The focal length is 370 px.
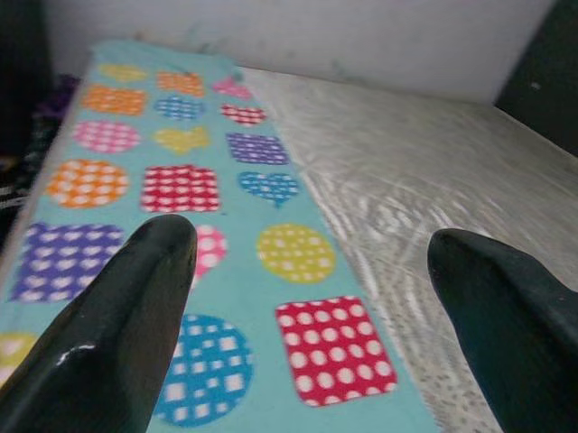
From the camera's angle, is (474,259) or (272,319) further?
(272,319)

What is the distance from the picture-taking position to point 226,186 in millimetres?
708

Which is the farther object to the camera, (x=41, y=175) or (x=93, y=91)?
(x=93, y=91)

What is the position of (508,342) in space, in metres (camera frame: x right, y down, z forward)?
(0.040, 0.024, 0.068)

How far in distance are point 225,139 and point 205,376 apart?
0.571 meters

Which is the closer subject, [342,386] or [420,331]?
[342,386]

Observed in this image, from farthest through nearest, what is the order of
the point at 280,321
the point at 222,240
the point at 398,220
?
the point at 398,220 > the point at 222,240 > the point at 280,321

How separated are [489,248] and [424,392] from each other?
45.7 centimetres

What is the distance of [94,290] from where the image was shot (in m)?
0.065

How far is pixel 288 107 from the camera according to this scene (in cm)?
111.2

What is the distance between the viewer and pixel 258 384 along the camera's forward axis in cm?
41.8

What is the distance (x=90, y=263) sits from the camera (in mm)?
494

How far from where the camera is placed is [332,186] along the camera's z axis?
0.808 meters

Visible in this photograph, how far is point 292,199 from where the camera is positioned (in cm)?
72.5

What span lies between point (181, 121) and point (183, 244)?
33.19 inches

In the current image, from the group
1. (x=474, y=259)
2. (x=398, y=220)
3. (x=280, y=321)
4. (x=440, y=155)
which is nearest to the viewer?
(x=474, y=259)

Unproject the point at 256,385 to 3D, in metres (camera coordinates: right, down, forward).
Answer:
(-0.041, 0.195, 0.416)

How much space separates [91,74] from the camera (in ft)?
3.028

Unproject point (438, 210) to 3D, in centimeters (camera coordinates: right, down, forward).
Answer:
(33.1, -1.0, 83.2)

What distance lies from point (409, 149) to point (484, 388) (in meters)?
1.075

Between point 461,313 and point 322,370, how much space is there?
0.401m

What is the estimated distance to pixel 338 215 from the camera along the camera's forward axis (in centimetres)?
72.5
